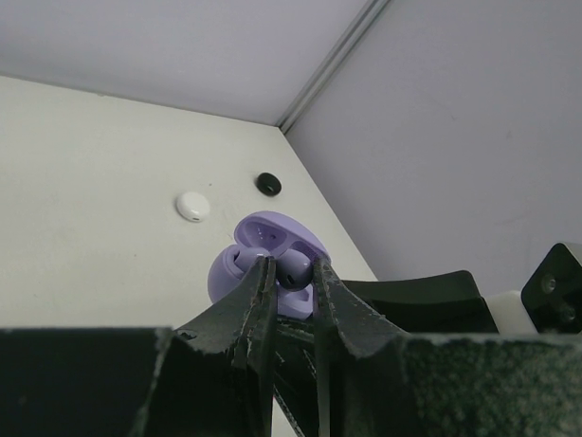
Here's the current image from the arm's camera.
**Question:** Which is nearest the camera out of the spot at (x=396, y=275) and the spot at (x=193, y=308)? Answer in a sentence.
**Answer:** That's the spot at (x=193, y=308).

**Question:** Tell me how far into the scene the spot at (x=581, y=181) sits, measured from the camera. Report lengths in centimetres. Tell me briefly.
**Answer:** Looks like 53.7 centimetres.

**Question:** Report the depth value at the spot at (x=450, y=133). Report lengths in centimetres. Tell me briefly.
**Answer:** Roughly 66.0 centimetres from the viewpoint.

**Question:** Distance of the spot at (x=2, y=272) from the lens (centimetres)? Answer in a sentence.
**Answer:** I'd estimate 34.8 centimetres.

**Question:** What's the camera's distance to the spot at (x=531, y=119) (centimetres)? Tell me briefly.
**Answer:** Around 57.7 centimetres.

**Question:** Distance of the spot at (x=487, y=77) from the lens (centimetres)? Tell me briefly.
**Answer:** Depth: 61.6 centimetres.

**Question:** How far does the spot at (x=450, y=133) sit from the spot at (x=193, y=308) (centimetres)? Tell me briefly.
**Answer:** Estimated: 52.6 centimetres.

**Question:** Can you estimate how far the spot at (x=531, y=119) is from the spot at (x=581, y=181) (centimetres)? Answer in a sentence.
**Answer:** They're about 11.9 centimetres apart.

